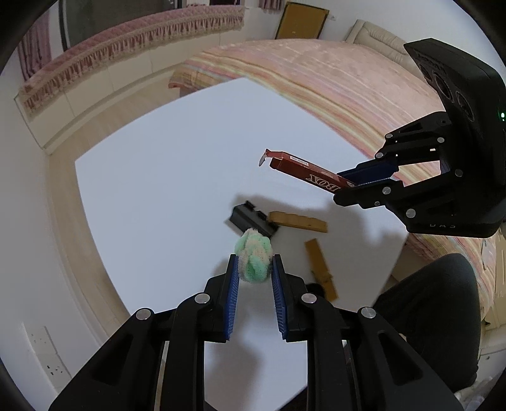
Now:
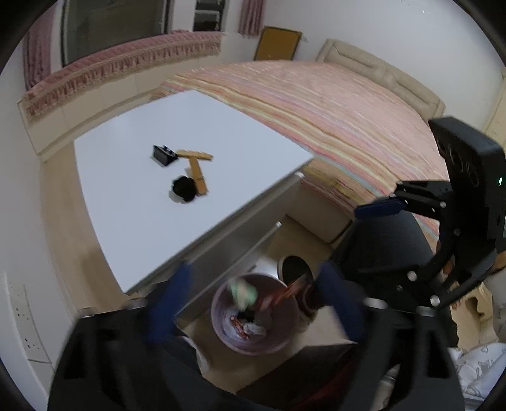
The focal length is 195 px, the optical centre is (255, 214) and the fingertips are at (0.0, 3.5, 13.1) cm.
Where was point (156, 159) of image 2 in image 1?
[233, 225]
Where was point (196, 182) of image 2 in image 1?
[324, 287]
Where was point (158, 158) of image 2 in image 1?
[238, 224]
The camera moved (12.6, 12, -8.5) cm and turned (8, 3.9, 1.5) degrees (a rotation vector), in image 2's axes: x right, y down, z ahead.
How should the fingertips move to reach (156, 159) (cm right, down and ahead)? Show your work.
Match in image 1: (233, 225)
Lens distortion: too large to triangulate
Depth ≈ 26.2 cm
Right of the camera ≈ -15.2 cm
Down from the camera ≈ -8.4 cm
From the fingertips = (right, down, depth) − fingertips = (-15.2, -8.4, 26.2) − (0.0, 3.5, 13.1) = (-15.2, -11.9, 13.1) cm
If I closed now, would that point be between the fingertips? no
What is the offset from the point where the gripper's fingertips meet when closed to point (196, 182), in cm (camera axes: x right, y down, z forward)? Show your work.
Match in image 1: (324, 287)
Lens distortion: small
With the camera's turn undone = (324, 287) rotated by (-8, -3.9, -1.5) degrees = (316, 316)
Parallax in y = 316 − 182 = 134 px
Pixels from centre = 316 − 214 = 102 px
Depth = (focal length × move down − pixels from centre × move ahead) / parallax = (195 × 12 − 102 × (-8.5)) / 134 = (2340 − (-867)) / 134 = 3207 / 134 = 23.9 cm
Right of the camera ≈ -7.5 cm
Down from the camera ≈ -4.0 cm
From the fingertips = (right, down, depth) − fingertips = (-7.5, -4.0, 23.9) − (0.0, 3.5, 13.1) = (-7.5, -7.5, 10.8) cm
If I closed now, would that point be between the fingertips? no
